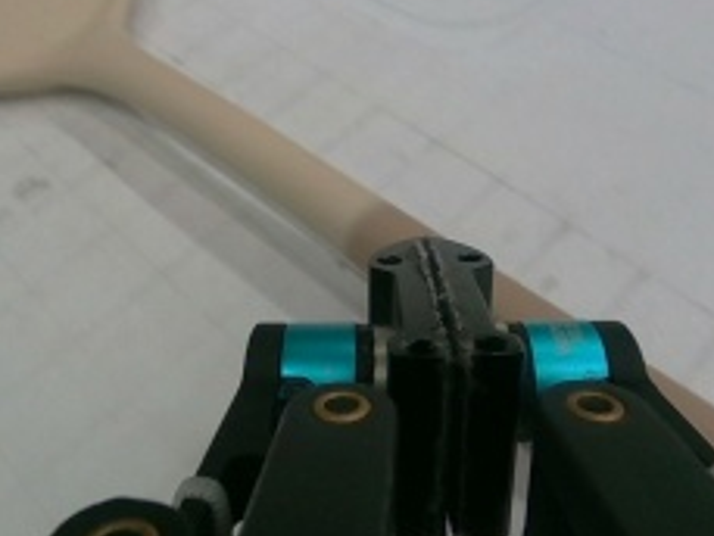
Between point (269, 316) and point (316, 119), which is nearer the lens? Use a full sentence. In the comparison between point (316, 119) and point (269, 316), the closer to the camera is point (269, 316).
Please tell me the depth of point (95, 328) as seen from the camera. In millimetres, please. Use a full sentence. The camera sees point (95, 328) at a depth of 145 mm.
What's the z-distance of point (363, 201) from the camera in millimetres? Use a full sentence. Looking through the camera, point (363, 201) is about 141 mm away.
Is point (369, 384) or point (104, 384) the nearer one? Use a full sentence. Comparing point (369, 384) with point (104, 384), the nearer to the camera is point (369, 384).
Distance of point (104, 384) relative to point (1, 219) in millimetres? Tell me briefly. Straight-line distance, point (1, 219) to point (104, 384): 56 mm.
